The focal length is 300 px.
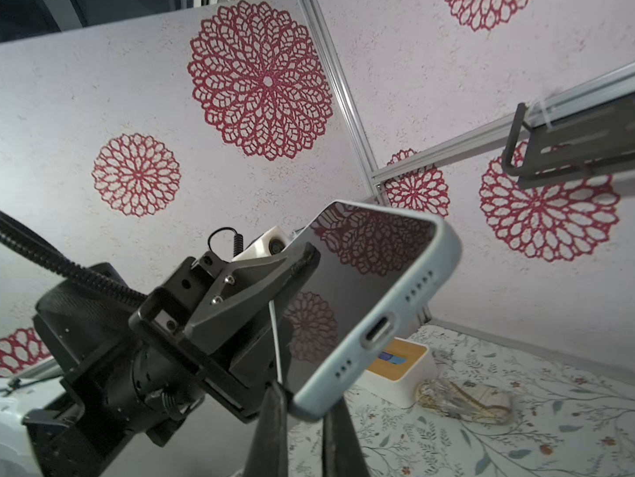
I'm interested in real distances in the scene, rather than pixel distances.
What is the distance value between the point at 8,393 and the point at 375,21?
81.4 cm

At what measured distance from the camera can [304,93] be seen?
0.80 m

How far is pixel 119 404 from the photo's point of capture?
0.664 ft

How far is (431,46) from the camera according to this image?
0.57 meters

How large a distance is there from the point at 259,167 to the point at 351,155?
0.27m

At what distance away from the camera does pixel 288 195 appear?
2.520ft

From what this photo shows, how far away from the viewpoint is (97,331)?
0.679ft

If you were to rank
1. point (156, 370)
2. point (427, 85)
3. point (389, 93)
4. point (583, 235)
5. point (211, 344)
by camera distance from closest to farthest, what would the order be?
point (211, 344)
point (156, 370)
point (583, 235)
point (427, 85)
point (389, 93)

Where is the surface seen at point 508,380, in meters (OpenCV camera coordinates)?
(0.355, 0.248, 0.560)

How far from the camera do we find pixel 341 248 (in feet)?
0.50

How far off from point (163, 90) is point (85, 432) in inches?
26.10

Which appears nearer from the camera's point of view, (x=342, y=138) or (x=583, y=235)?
(x=583, y=235)

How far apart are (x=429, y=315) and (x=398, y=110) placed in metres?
0.55

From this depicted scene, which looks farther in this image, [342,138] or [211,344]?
[342,138]

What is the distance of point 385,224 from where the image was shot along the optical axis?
0.13 metres

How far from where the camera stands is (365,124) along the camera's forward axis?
0.82 meters

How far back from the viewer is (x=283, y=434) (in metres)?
0.07

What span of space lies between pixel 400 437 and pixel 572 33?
64.0 cm

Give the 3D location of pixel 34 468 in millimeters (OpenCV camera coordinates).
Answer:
(-216, 164, 216)

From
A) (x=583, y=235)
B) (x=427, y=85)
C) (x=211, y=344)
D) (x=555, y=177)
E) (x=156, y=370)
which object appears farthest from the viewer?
(x=427, y=85)

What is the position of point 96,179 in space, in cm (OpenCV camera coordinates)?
(-46.3, -11.6, 60.0)

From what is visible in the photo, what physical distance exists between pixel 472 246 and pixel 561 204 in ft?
0.65

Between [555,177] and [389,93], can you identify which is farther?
[389,93]
